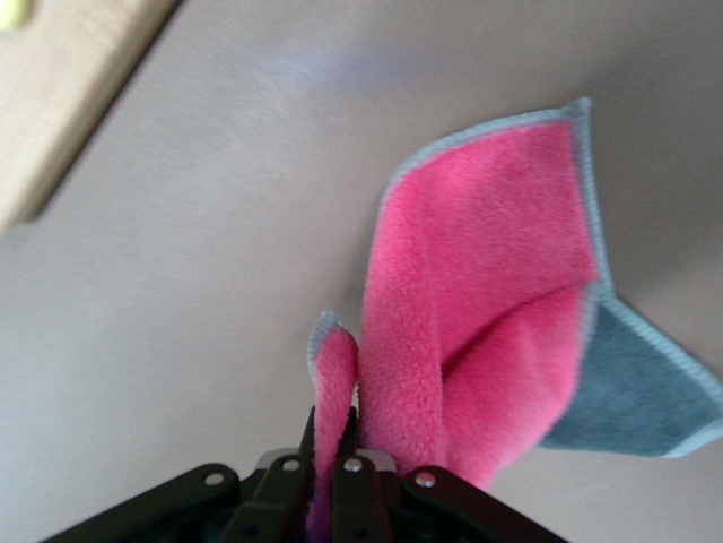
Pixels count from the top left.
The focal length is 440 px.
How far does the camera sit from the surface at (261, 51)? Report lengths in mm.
Around 160mm
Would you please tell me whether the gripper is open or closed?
The gripper is closed on part of the cloth.
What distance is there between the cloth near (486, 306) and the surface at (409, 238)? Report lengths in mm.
Around 50mm
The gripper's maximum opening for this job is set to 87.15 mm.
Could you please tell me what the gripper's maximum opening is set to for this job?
87.15 mm
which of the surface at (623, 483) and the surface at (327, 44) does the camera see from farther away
The surface at (623, 483)
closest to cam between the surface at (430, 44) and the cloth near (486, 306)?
The surface at (430, 44)
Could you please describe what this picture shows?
A black gripper is holding a fluffy pink cloth with a blue-grey underside and light blue edging above a plain grey surface, with part of a pale wooden object in the top left corner.
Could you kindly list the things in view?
Pink and blue-grey cloth, black gripper, pale wooden board-like object, grey surface
